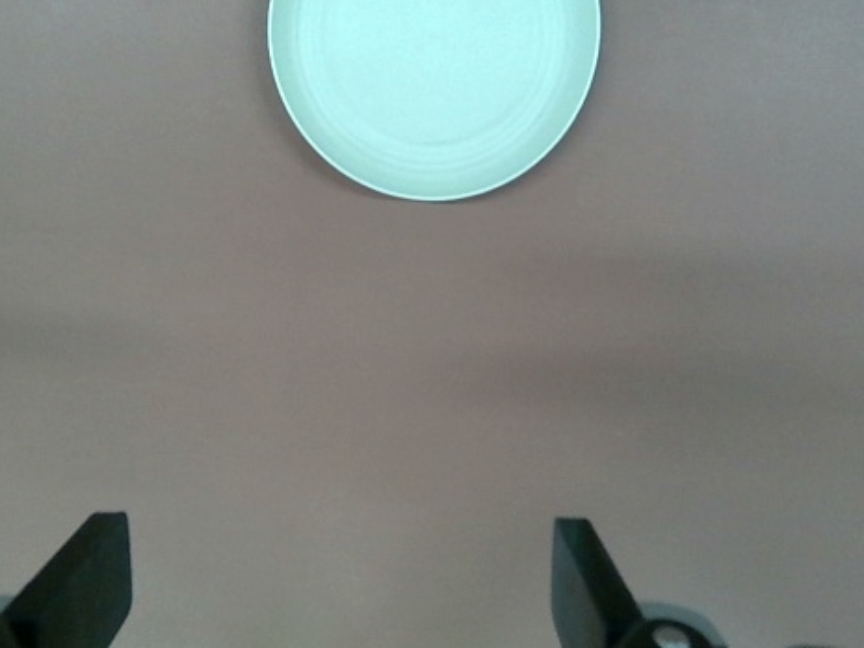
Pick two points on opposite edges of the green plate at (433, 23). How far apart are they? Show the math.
True size ≈ 22.5 cm
Opposite edges: (268, 26), (599, 26)
Size in pixels = 599 - 268 = 331 px
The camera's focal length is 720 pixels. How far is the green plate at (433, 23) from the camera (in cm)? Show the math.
Distance = focal length · true size / size in pixels = 720 · 22.5 / 331 = 48.9 cm
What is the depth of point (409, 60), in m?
0.508
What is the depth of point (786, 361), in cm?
56.8
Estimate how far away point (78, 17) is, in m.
0.505
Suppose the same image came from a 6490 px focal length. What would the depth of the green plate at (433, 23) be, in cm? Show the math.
Distance = focal length · true size / size in pixels = 6490 · 22.5 / 331 = 441.2 cm
